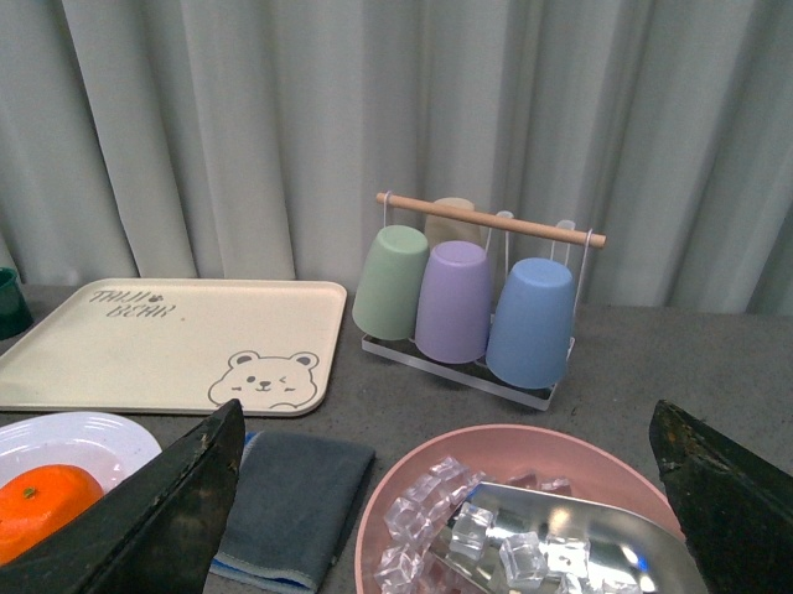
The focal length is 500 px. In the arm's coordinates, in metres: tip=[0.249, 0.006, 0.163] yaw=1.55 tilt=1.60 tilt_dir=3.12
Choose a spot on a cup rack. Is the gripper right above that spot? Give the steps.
Cup rack: at (475, 374)
Going straight down, the gripper lands: below the picture
Offset right in the picture ≈ 0.070 m
Offset up in the picture ≈ 0.360 m
Picture right, in the arm's axes = (cos(yaw), sin(yaw)) = (cos(1.55), sin(1.55)) = (0.021, 1.000)
Picture up, in the arm's axes = (-sin(yaw), cos(yaw)) = (-1.000, 0.021)
Move = offset right * picture right + offset up * picture up = 0.070 * (0.021, 1.000) + 0.360 * (-1.000, 0.021) = (-0.359, 0.078) m
Goal = tip + move = (0.249, 0.006) + (-0.359, 0.078) = (-0.110, 0.084) m
Distance to move = sqrt((-0.359)^2 + 0.078^2) = 0.367 m
Lined up (within 0.02 m)? 0.367 >= 0.02, so no
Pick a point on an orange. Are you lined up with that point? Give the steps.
Orange: at (47, 495)
Going straight down, the gripper lands: below the picture
Offset right in the picture ≈ -0.270 m
Offset up in the picture ≈ 0.169 m
Picture right, in the arm's axes = (cos(yaw), sin(yaw)) = (cos(1.55), sin(1.55)) = (0.021, 1.000)
Picture up, in the arm's axes = (-sin(yaw), cos(yaw)) = (-1.000, 0.021)
Move = offset right * picture right + offset up * picture up = -0.270 * (0.021, 1.000) + 0.169 * (-1.000, 0.021) = (-0.175, -0.266) m
Goal = tip + move = (0.249, 0.006) + (-0.175, -0.266) = (0.074, -0.260) m
Distance to move = sqrt((-0.175)^2 + (-0.266)^2) = 0.318 m
Lined up (within 0.02 m)? 0.318 >= 0.02, so no
